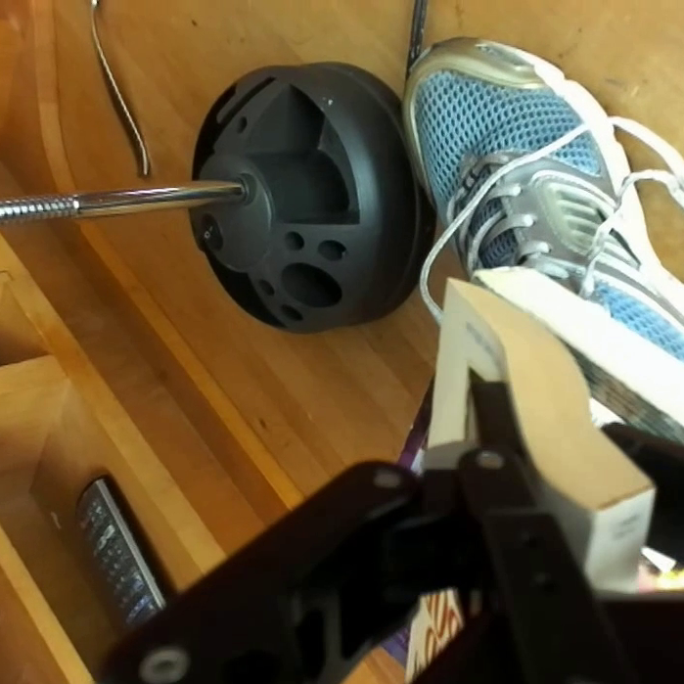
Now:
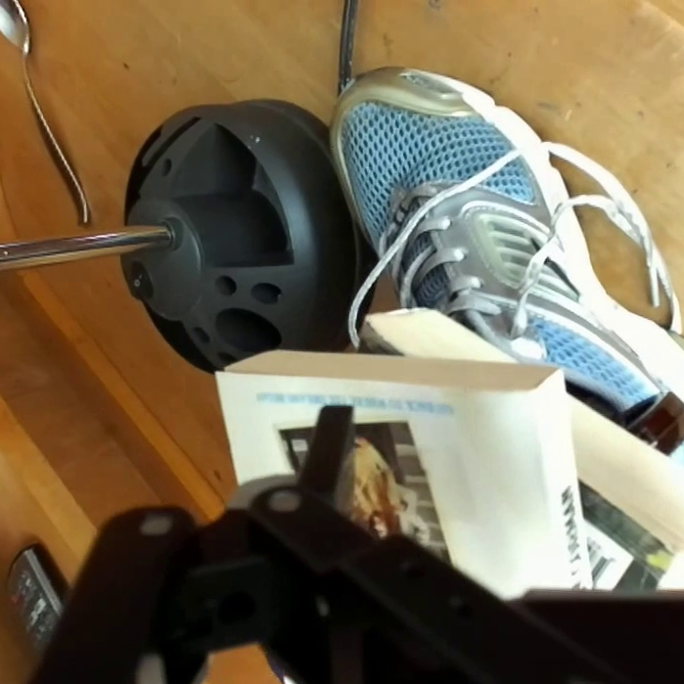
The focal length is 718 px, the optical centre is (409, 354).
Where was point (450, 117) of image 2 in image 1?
[523, 89]
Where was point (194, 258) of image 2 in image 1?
[265, 214]
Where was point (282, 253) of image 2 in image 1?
[345, 213]
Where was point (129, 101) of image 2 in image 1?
[196, 58]
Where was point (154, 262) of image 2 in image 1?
[224, 216]
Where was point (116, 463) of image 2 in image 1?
[166, 407]
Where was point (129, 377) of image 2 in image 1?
[181, 326]
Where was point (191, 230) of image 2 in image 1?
[263, 186]
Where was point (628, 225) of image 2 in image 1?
out of view
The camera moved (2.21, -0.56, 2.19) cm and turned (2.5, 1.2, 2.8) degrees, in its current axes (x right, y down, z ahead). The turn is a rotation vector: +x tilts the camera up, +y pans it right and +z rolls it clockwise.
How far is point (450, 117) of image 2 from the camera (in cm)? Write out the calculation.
Same point in image 1: (523, 89)
Lens distortion: small
Without the rotation = (523, 89) rotated by (-2.5, -1.2, -2.8) degrees = (494, 120)
Parallax in x = 494 - 450 = 44 px
Pixels from centre = 494 - 409 = 85 px
Depth = (focal length * move right - pixels from centre * move ahead) / parallax = (718 * 2.21 - 85 * 2.19) / 44 = (1586.78 - 186.15) / 44 = 1400.63 / 44 = 31.8 cm
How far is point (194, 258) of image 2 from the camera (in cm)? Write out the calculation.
Same point in image 1: (265, 214)
Lens distortion: small
Without the rotation = (265, 214) rotated by (-2.5, -1.2, -2.8) degrees = (245, 253)
Parallax in x = 245 - 194 = 51 px
Pixels from centre = 245 - 409 = -164 px
Depth = (focal length * move right - pixels from centre * move ahead) / parallax = (718 * 2.21 - (-164) * 2.19) / 51 = (1586.78 - (-359.16)) / 51 = 1945.94 / 51 = 38.2 cm
